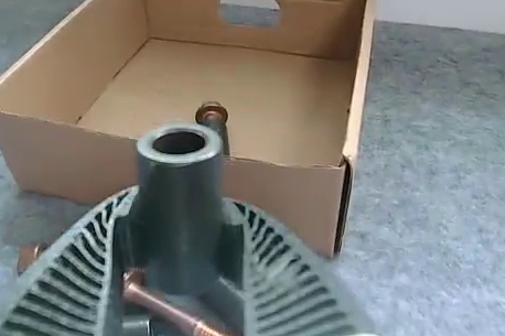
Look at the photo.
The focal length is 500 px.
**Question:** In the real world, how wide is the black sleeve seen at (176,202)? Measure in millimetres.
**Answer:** ~20 mm.

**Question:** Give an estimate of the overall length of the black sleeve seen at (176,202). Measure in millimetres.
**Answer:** ~38 mm.

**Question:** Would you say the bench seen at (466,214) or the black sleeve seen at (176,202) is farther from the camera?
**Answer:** The bench.

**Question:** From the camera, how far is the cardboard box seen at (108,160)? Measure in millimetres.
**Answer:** ~236 mm.

